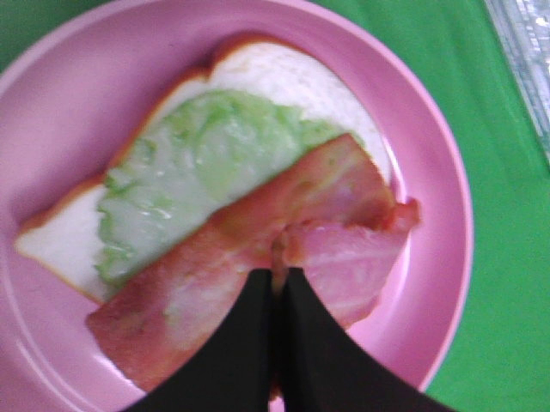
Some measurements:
The spot at pixel <457, 166> is at a depth of 7in.
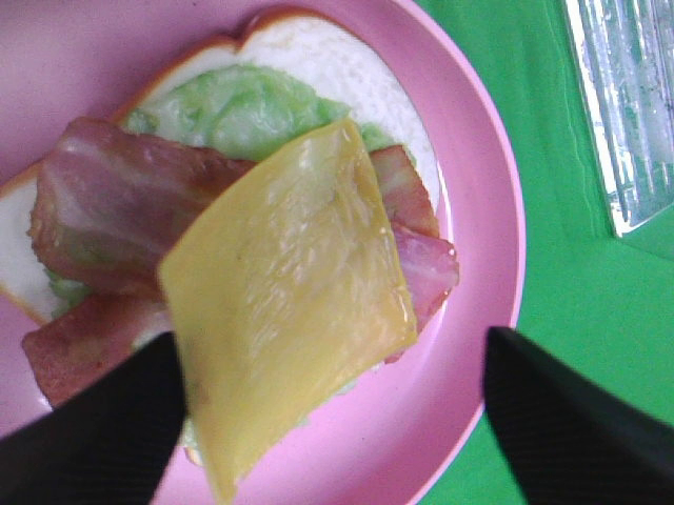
The spot at pixel <578, 431> is at a depth of 3in.
